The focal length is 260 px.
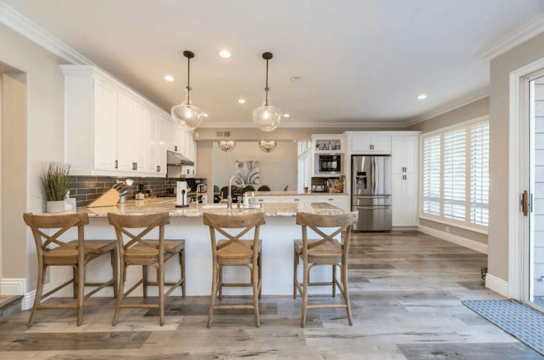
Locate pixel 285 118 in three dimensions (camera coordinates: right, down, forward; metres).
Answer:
(0.30, -1.39, 5.74)

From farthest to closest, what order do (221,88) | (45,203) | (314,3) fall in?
(221,88) > (45,203) > (314,3)

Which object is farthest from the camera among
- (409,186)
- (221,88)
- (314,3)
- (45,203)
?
(409,186)

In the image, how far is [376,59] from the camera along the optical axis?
2959 mm

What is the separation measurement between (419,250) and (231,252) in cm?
364

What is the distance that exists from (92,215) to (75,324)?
35.6 inches

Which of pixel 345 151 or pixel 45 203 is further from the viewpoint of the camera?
pixel 345 151

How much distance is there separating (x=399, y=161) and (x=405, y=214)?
1.24 m

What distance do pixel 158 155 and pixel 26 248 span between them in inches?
85.5

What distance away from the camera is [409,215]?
591 centimetres

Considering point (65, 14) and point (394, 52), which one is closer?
point (65, 14)

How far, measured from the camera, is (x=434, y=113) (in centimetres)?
530

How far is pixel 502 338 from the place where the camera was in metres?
1.94

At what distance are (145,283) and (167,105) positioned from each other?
352 cm

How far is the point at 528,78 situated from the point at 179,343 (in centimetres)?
389

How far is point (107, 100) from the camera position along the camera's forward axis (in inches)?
116

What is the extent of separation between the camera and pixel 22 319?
2.18 m

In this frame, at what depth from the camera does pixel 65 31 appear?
7.90ft

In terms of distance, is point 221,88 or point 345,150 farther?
point 345,150

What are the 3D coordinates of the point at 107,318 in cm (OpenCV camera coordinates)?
(-142, 120, 221)

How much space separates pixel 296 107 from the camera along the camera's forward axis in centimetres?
492

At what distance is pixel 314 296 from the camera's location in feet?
8.68

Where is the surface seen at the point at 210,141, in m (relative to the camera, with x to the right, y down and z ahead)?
(-1.57, -0.98, 6.48)
